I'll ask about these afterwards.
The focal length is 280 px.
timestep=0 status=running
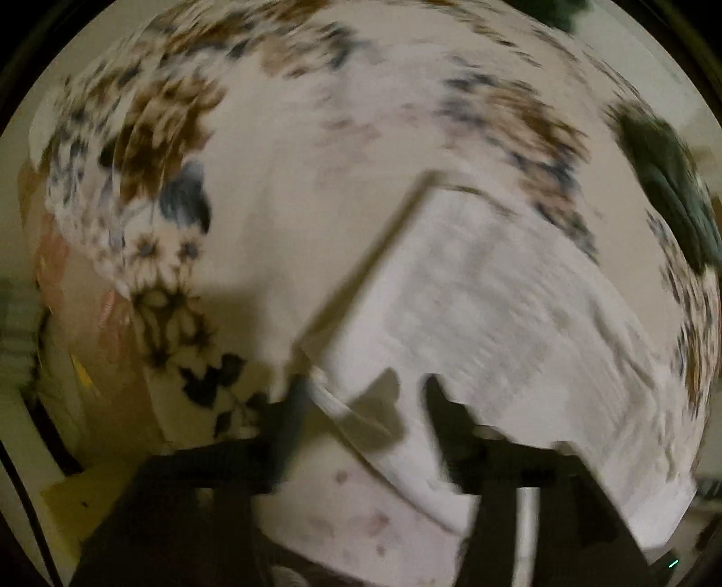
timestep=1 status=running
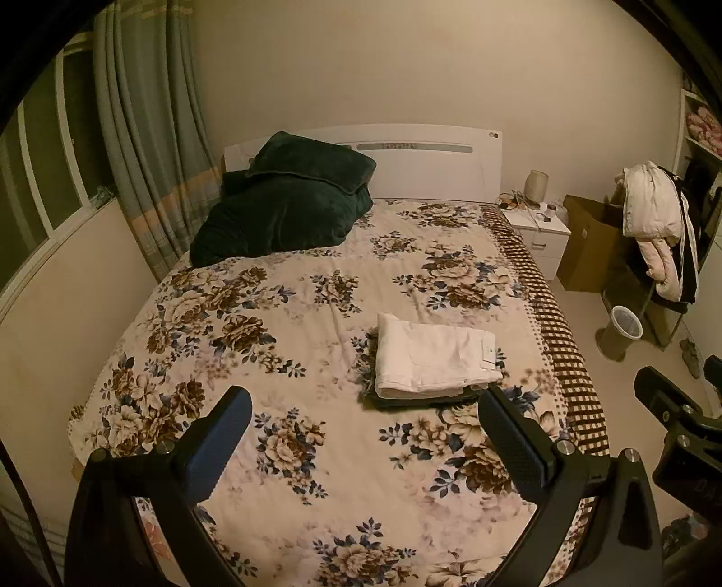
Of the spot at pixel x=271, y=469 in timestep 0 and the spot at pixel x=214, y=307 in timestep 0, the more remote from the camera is the spot at pixel x=214, y=307 in timestep 0.
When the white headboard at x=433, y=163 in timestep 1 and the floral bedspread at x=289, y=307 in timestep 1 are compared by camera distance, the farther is the white headboard.
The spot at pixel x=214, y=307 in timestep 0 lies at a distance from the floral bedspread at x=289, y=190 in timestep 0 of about 3.4 inches.
